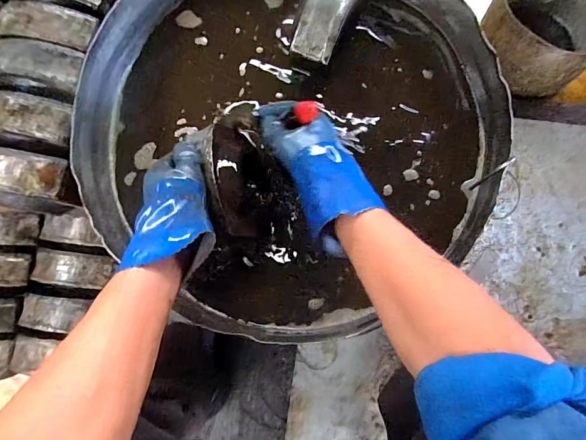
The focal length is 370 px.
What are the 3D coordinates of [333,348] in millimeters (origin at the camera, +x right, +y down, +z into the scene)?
(90, 274, 794)

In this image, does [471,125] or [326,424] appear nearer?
[471,125]

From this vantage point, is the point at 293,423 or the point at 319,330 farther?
the point at 293,423

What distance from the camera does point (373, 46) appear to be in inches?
21.94

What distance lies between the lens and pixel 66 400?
287 millimetres

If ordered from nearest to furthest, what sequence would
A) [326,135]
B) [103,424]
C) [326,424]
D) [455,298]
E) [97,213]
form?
[455,298], [103,424], [326,135], [97,213], [326,424]

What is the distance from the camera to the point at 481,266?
2.677ft

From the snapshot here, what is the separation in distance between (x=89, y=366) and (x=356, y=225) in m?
0.251

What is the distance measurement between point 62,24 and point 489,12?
0.846m

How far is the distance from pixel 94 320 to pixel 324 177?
0.243m

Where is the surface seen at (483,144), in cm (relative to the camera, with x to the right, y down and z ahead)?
(28.0, -11.1, 51.0)

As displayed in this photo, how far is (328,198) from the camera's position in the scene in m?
0.354

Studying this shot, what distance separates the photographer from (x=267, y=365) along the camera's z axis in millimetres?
813

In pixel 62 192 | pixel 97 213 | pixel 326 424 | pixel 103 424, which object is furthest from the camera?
pixel 326 424

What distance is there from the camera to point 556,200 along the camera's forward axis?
821 mm

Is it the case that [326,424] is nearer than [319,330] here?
No

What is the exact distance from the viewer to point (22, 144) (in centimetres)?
55.2

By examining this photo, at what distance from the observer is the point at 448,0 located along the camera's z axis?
1.594 ft

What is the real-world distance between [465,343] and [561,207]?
0.773 metres

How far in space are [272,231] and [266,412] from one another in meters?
0.469

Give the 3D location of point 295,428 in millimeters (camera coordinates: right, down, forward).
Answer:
(8, 430, 782)

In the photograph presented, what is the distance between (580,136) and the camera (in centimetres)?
80.2

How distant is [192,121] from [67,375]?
0.374 metres
